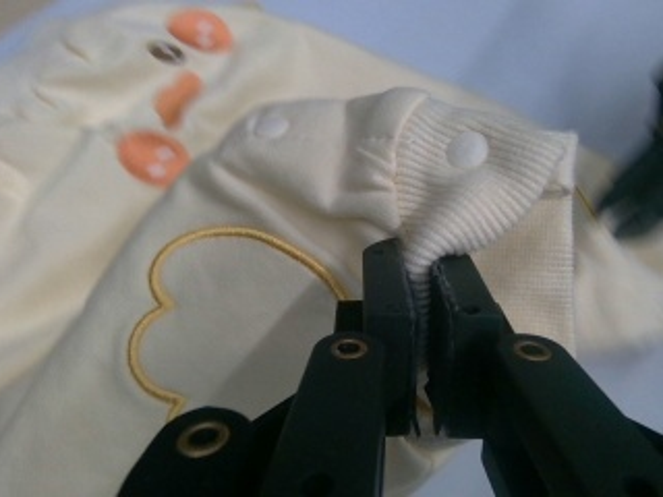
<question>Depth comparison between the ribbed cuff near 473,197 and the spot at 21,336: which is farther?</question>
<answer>the spot at 21,336</answer>
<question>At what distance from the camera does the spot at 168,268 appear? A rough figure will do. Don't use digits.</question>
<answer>nineteen centimetres</answer>
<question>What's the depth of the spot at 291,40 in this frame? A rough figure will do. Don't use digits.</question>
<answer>twenty-eight centimetres</answer>
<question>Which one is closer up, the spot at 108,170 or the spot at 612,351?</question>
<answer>the spot at 612,351</answer>
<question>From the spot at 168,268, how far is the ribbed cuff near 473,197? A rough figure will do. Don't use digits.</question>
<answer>twelve centimetres</answer>
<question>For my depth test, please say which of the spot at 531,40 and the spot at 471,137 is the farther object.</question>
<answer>the spot at 531,40</answer>
